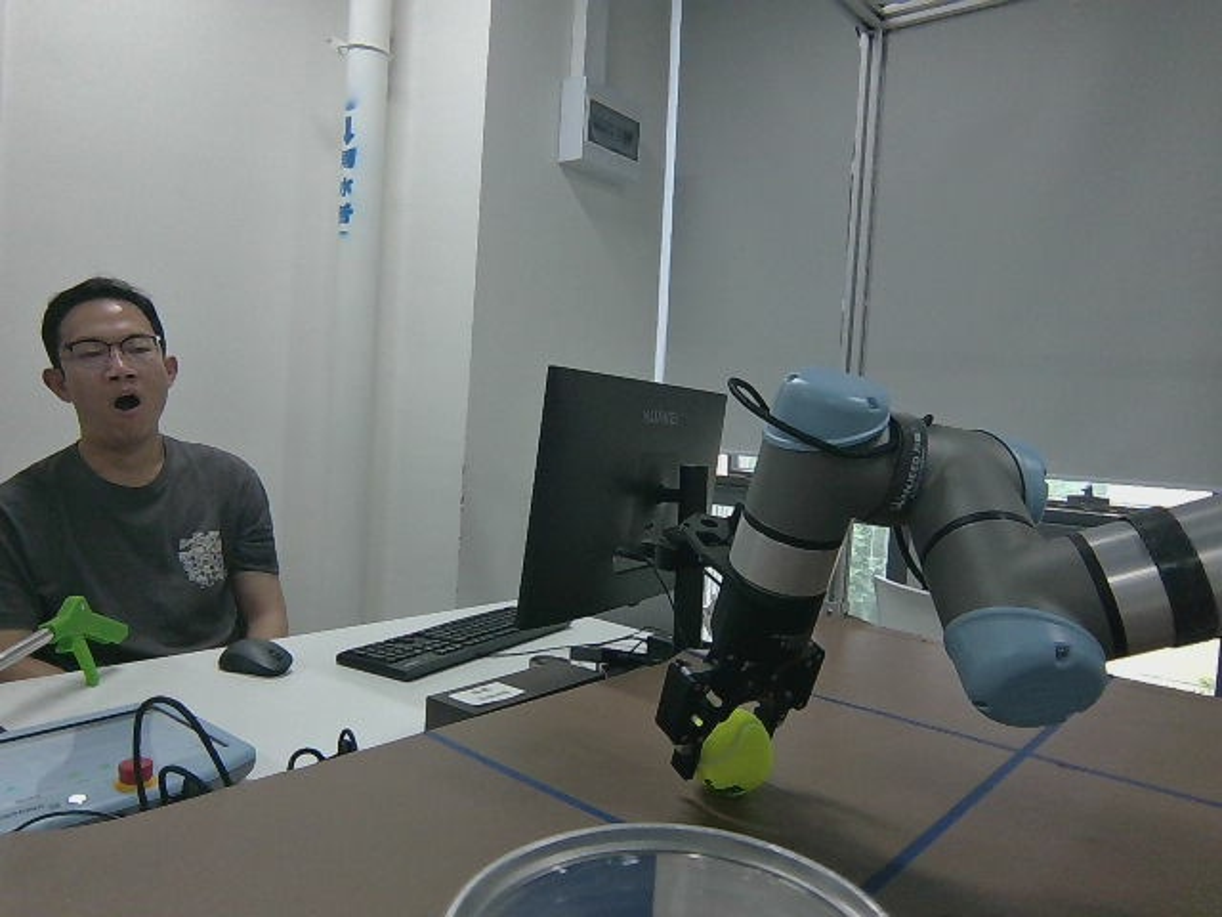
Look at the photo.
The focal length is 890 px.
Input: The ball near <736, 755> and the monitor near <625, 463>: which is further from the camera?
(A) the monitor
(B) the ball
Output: (A)
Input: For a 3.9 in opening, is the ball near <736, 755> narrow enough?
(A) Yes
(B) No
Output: (A)
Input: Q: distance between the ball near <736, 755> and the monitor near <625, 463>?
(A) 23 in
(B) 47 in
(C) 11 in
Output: (A)
